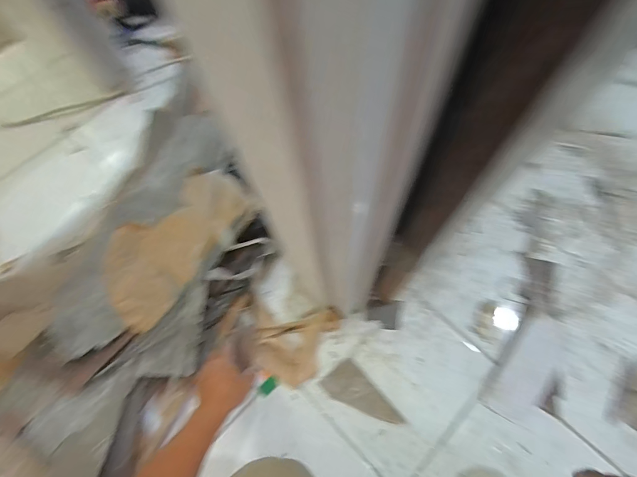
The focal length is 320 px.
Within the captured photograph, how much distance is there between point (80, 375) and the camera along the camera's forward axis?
0.605 meters

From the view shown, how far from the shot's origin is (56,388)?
0.597m

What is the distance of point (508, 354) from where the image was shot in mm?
630

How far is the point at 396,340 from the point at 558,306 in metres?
0.331

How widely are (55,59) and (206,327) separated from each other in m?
1.174

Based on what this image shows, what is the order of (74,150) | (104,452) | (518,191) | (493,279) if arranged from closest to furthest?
1. (104,452)
2. (493,279)
3. (518,191)
4. (74,150)

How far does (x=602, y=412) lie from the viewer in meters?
0.596

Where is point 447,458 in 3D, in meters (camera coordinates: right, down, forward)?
(0.231, 0.397, 0.583)

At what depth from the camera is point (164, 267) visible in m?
0.668

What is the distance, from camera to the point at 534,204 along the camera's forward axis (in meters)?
0.754

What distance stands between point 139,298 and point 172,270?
0.265ft

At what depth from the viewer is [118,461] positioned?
0.580 metres

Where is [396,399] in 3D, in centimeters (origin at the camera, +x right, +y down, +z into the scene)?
(15.3, 31.6, 63.3)

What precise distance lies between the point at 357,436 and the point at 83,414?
50.2 centimetres

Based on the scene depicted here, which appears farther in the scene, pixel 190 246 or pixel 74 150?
pixel 74 150

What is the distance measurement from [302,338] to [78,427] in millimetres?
430

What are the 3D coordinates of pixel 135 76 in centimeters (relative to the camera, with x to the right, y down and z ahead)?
(-58.5, -51.8, 103.4)

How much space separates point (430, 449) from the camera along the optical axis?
23.23 inches

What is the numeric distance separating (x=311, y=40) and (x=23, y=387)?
824mm

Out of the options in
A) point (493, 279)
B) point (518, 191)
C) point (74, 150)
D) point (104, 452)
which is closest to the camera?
point (104, 452)

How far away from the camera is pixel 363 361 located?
25.89 inches

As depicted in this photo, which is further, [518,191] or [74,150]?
[74,150]

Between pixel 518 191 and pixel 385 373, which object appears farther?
pixel 518 191
